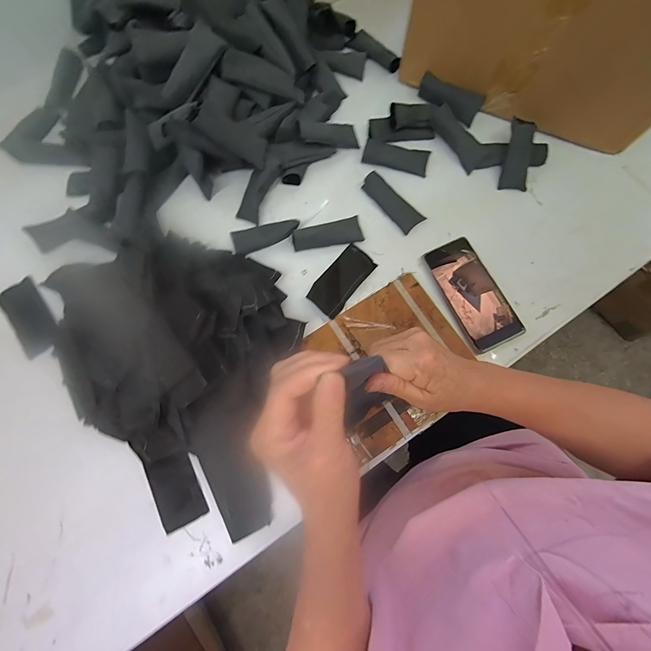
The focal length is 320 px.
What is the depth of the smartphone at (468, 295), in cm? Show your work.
Opposite edges: (440, 246), (503, 342)
Real span across the view ≈ 16.1 cm
Span in pixels = √((503 - 440)² + (342 - 246)²) = 115 px
Distance = focal length · real span / span in pixels = 320 · 16.1 / 115 = 44.8 cm
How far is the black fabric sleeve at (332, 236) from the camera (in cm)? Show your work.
Opposite edges: (292, 244), (360, 228)
Real span across the view ≈ 10.4 cm
Span in pixels = √((360 - 292)² + (244 - 228)²) = 70 px
Distance = focal length · real span / span in pixels = 320 · 10.4 / 70 = 47.5 cm
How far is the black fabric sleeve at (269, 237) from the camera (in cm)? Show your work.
Opposite edges: (232, 241), (299, 224)
Real span across the view ≈ 10.4 cm
Span in pixels = √((299 - 232)² + (241 - 224)²) = 69 px
Distance = focal length · real span / span in pixels = 320 · 10.4 / 69 = 48.2 cm
